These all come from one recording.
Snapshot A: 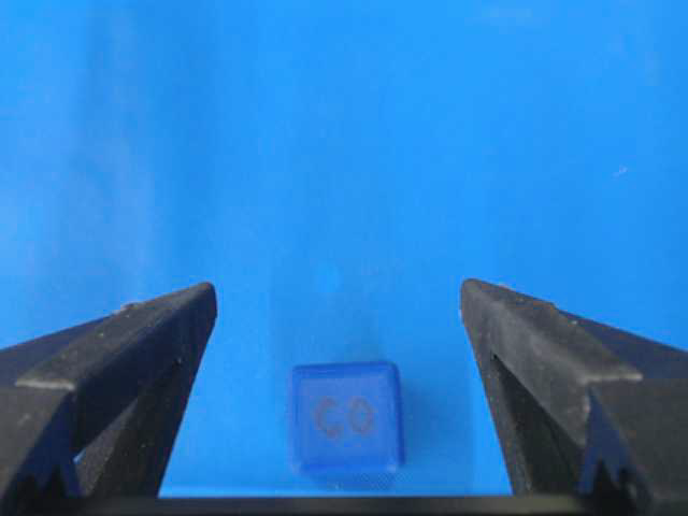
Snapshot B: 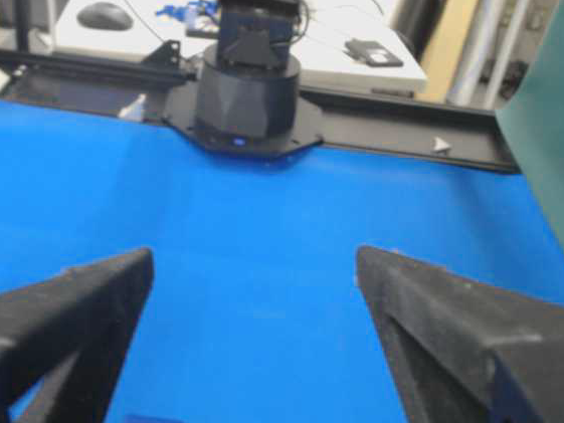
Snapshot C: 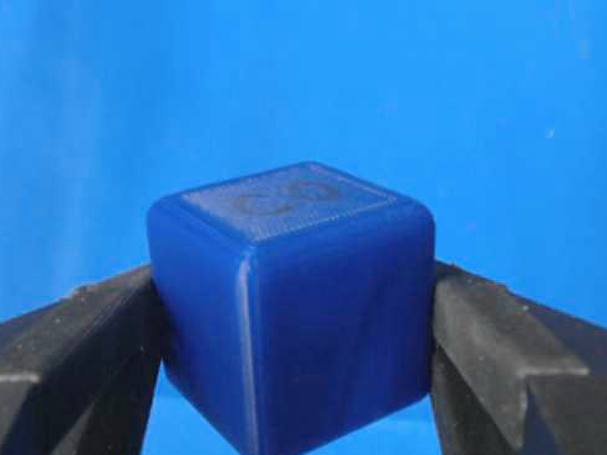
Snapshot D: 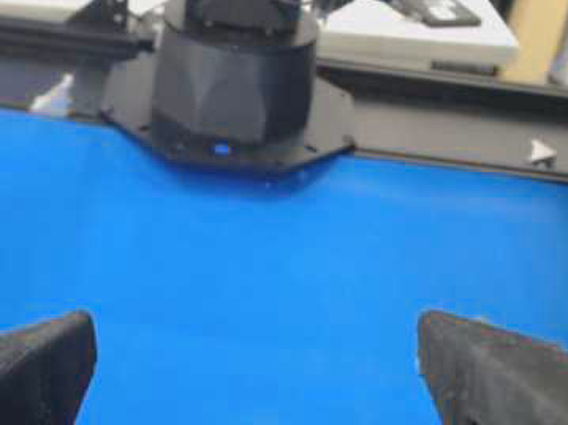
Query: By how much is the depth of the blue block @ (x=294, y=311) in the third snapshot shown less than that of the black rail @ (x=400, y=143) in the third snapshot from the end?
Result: 75.0 cm.
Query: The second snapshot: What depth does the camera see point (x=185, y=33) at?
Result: 112.5 cm.
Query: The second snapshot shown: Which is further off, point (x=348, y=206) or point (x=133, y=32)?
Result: Point (x=133, y=32).
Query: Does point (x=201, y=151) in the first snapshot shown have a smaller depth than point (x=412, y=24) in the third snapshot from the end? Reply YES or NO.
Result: YES.
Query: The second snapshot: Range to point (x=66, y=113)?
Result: 78.7 cm.
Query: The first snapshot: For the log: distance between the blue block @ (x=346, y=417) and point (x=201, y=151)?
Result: 15.4 cm.
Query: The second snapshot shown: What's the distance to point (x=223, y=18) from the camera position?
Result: 75.6 cm.
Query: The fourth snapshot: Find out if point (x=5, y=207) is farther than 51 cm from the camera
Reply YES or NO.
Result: YES.
